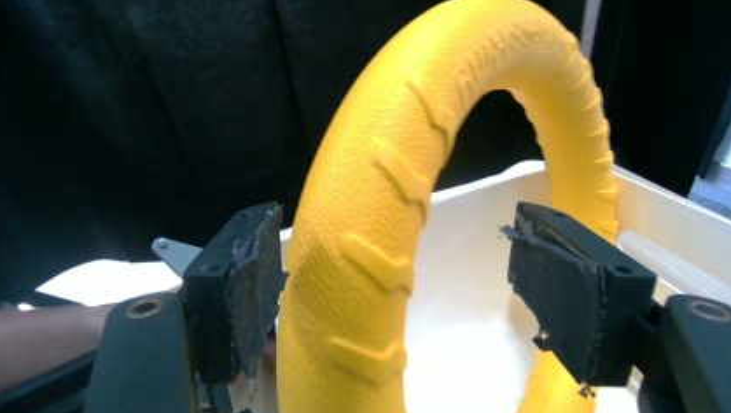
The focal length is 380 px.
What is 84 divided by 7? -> 12
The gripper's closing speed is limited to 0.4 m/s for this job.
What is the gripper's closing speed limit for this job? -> The closing speed limit is 0.4 m/s.
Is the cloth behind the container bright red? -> No, the cloth behind the container is black.
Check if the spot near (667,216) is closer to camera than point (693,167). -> yes
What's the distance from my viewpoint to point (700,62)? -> 97.9 centimetres
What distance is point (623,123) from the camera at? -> 123.4 centimetres
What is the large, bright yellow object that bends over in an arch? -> a curved, ridged yellow ring or tube
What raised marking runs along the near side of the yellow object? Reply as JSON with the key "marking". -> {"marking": "raised chevron-like ridges"}
